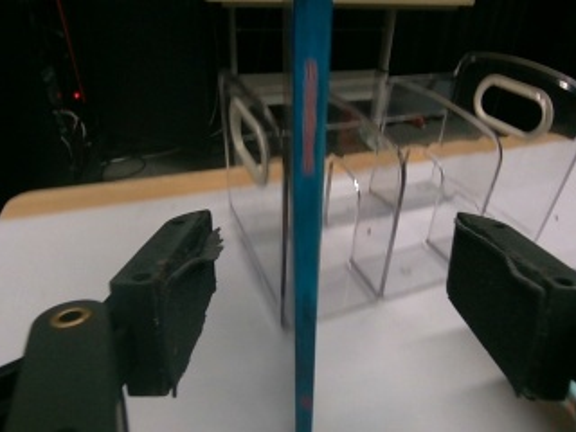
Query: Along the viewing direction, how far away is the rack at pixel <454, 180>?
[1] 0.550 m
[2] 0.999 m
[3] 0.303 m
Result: [3]
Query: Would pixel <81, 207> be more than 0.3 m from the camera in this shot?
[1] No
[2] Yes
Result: [2]
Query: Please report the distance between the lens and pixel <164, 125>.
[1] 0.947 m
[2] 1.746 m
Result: [2]
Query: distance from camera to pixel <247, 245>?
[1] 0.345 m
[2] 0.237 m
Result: [1]
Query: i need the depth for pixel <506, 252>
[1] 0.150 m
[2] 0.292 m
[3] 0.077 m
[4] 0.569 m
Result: [3]
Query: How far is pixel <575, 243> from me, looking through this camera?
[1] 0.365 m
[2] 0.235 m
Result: [1]
